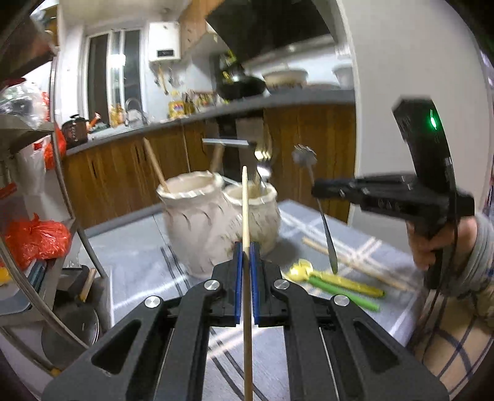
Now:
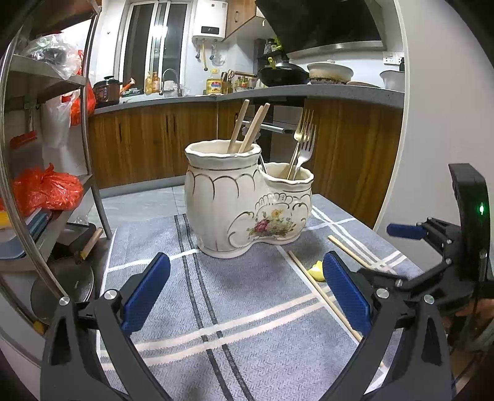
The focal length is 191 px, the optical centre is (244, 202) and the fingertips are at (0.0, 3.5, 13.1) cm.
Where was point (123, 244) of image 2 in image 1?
[121, 282]
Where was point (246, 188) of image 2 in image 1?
[216, 216]
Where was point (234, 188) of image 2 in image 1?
[205, 218]
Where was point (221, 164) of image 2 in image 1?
[190, 203]
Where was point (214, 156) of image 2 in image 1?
[183, 198]
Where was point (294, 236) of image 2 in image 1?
[269, 247]
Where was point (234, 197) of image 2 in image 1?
[207, 226]
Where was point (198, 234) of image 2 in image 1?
[184, 262]
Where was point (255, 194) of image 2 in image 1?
[225, 219]
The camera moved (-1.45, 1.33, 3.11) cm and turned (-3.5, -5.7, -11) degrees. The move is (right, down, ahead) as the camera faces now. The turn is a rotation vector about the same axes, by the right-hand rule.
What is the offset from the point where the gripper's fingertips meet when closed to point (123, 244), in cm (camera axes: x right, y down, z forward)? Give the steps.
Match in image 1: (121, 282)
Lens distortion: too large to triangulate
Depth: about 23.4 cm
Right of the camera: about -17.8 cm
Down from the camera: about 6.2 cm
Offset = (right, down, depth) - fingertips = (-17.8, 6.2, 23.4) - (0.0, 3.5, 13.1) = (-17.8, 2.7, 10.3) cm
Between the fingers? no
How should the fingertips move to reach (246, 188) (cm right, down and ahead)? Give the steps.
Match in image 1: (216, 216)
Lens distortion: small
Without the rotation = (216, 216) rotated by (3.5, 5.7, 11) degrees = (234, 201)
Shift in y = 201 - 188 = 13 px
Pixels from centre = 201 - 202 = -1 px
Depth = (focal length * move down - pixels from centre * move ahead) / shift = (191 * 1.33 - (-1) * 3.11) / 13 = (254.03 - (-3.11)) / 13 = 257.14 / 13 = 19.8 cm
Right of the camera = (x - centre x) * depth / focal length = (246 - 244) * 19.8 / 191 = 0.2 cm
Down from the camera = (y - centre y) * depth / focal length = (188 - 202) * 19.8 / 191 = -1.5 cm
Offset = (right, down, depth) - fingertips = (0.2, -1.5, 19.8) - (0.0, 3.5, 13.1) = (0.2, -5.0, 6.7) cm
Between the fingers? no
